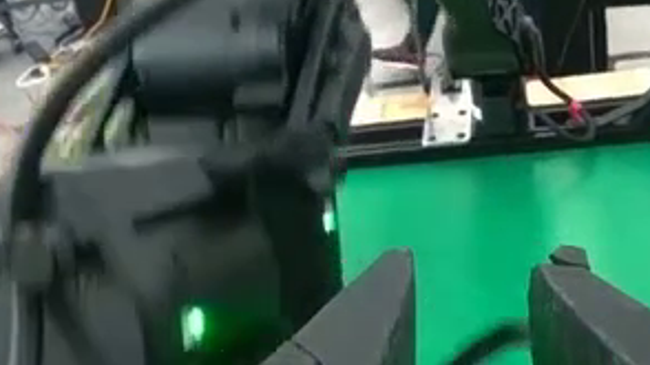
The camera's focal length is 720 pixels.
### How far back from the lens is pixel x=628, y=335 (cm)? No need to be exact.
roughly 7 cm

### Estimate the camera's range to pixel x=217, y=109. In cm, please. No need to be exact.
roughly 24 cm

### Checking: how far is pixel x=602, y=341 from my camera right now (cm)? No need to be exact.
roughly 7 cm

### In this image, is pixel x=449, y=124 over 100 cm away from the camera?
no

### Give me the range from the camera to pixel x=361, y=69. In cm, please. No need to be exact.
roughly 26 cm

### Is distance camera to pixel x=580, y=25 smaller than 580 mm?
no

